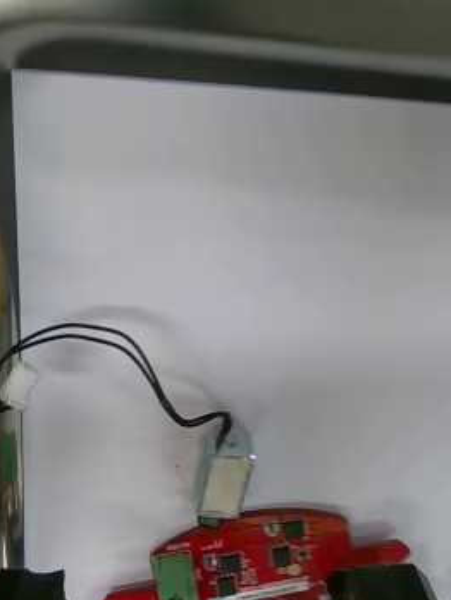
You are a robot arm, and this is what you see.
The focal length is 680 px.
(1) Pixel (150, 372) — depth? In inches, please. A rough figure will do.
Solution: 6 inches
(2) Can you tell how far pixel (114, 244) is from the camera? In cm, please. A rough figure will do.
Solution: 14 centimeters
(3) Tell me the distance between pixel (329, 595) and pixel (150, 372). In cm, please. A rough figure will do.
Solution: 9 centimeters
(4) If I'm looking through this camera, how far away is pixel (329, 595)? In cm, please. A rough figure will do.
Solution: 19 centimeters
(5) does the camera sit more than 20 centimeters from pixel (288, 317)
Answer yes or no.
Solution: no
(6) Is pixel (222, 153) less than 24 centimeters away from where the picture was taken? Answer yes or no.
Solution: yes
